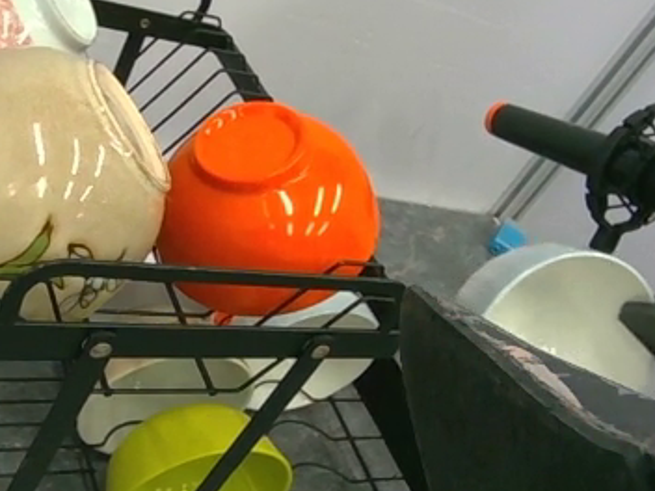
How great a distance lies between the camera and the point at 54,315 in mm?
269

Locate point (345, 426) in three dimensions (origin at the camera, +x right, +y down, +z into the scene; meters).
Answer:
(0.010, 0.144, 0.661)

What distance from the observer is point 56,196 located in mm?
265

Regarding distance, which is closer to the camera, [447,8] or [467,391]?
[467,391]

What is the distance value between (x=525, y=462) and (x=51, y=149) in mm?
210

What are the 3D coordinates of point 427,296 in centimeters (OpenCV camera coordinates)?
(1.6, 0.9, 14.2)

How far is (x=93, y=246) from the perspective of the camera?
0.275m

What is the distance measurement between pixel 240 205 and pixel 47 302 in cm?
10.8

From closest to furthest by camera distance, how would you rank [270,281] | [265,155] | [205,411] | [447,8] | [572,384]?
[572,384]
[270,281]
[265,155]
[205,411]
[447,8]

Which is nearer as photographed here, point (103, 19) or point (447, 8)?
point (103, 19)

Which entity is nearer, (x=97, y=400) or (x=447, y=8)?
(x=97, y=400)

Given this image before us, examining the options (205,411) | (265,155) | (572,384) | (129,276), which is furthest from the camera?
(205,411)

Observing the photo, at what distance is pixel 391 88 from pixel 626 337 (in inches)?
20.38

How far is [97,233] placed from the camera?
10.84 inches

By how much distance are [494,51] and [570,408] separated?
90.6 centimetres

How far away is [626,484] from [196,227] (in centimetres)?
28.7

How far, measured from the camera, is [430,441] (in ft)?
0.449

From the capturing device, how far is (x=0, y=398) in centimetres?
51.5

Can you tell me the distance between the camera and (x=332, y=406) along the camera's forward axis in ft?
2.233

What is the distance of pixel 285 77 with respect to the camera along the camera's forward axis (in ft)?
2.802

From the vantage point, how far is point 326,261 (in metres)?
0.365

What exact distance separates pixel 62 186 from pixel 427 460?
17.5 centimetres

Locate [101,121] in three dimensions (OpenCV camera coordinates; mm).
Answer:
(-83, -45, 282)
